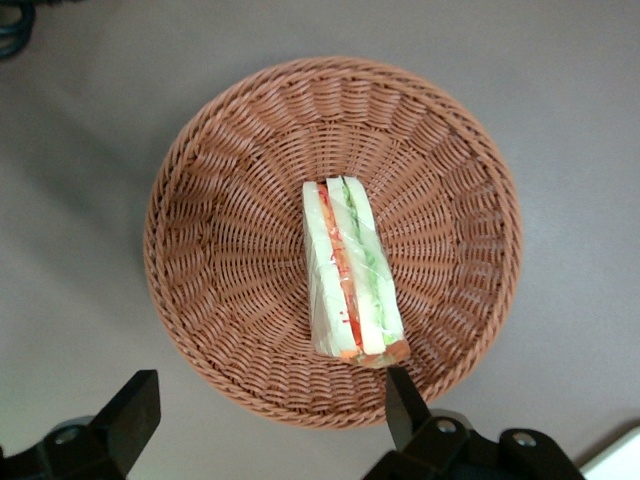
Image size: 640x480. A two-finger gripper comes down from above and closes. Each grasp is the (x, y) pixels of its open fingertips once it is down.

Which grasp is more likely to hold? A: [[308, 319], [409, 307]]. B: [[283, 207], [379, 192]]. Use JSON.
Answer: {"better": "A", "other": "slips"}

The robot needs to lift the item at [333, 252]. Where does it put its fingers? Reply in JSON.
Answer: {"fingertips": [[293, 317], [422, 292]]}

